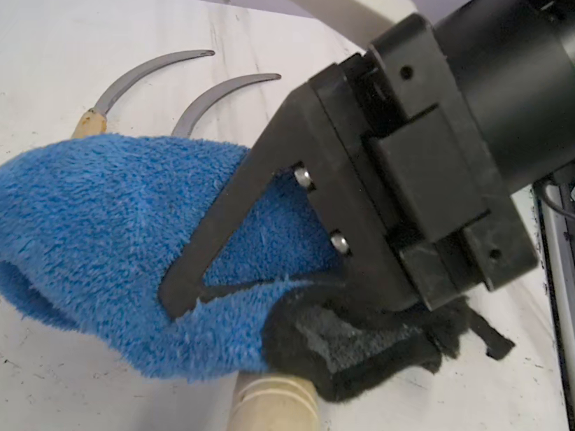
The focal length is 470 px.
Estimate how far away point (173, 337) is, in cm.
15.5
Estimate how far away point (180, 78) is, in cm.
45.5
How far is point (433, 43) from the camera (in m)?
0.103
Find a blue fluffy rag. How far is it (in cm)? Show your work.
Pixel: (96, 225)
Opposite edges: (93, 335), (192, 140)
Apparent span = sqrt((192 - 93)^2 + (335 - 140)^2) = 219 px
Actual span: about 6.8 cm
Depth = focal length * actual span / apparent span = 470 * 6.8 / 219 = 14.6 cm
